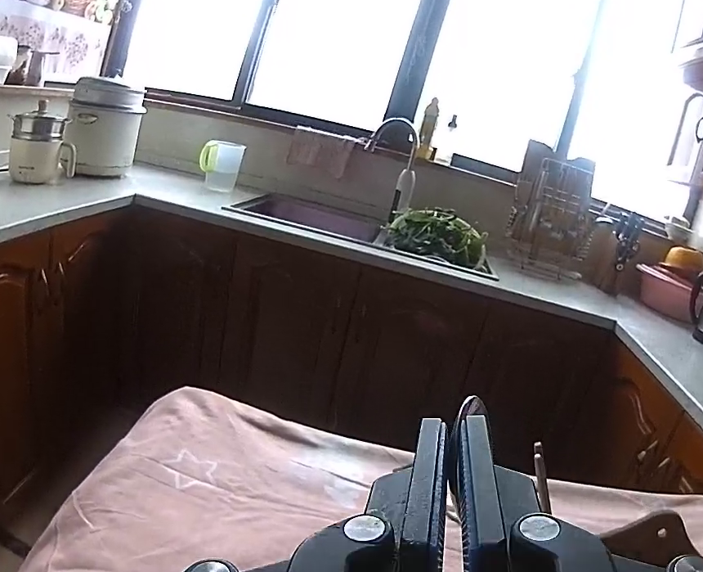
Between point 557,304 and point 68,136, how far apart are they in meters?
1.504

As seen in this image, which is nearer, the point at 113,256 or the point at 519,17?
the point at 113,256

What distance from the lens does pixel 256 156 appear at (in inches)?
71.94

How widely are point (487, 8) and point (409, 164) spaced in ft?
2.625

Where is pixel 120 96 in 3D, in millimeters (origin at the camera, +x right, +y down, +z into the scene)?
(-738, -578, 1377)

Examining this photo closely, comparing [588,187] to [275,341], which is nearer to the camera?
[275,341]

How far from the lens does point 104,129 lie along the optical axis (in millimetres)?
1364

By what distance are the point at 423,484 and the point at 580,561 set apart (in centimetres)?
3.3

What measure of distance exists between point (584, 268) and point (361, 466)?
1.358m

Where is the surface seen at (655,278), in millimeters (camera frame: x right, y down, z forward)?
(1036, -32, 1508)

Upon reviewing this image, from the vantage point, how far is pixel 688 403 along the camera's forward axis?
799mm

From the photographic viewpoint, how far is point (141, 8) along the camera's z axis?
75.86 inches

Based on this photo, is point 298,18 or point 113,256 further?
point 298,18

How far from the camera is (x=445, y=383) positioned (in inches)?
53.94

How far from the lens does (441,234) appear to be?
149.4 cm

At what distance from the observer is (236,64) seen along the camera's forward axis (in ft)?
6.405

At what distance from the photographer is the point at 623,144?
5.920 ft

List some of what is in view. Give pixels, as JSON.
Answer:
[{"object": "metal spoon", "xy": [469, 406]}, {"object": "sink", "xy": [308, 216]}]
